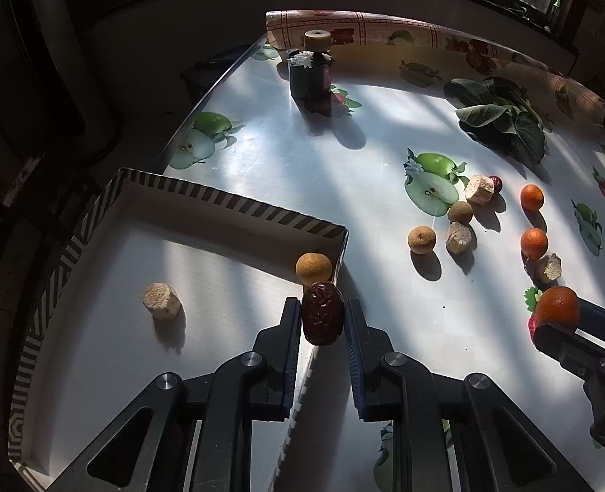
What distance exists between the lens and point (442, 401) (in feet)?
0.204

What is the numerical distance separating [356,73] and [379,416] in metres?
0.450

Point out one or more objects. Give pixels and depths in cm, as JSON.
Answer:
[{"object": "tan round fruit", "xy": [314, 268], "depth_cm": 19.7}, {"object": "dark red date", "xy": [323, 313], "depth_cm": 11.4}, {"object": "box", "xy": [234, 202], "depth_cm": 21.6}, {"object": "pale cut chunk", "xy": [162, 301], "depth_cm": 18.4}]

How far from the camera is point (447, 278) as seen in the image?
0.711 feet

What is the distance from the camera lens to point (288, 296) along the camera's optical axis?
211 millimetres

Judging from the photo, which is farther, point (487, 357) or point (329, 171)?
point (329, 171)

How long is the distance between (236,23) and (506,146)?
1304 millimetres

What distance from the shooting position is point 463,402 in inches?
2.35

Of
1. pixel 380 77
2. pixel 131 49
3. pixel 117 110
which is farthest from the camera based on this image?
pixel 117 110

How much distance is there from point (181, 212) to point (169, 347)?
12.1 centimetres

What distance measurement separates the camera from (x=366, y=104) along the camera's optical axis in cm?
33.1

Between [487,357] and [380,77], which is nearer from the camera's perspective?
[487,357]

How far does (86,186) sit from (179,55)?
89.8 cm

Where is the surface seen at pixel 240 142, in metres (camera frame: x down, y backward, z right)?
(-0.116, -0.296, -0.072)

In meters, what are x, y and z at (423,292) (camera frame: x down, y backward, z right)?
(0.039, -0.212, 0.099)

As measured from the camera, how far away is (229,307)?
204 mm

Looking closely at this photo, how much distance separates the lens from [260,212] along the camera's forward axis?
0.215 meters

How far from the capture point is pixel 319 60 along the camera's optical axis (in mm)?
299
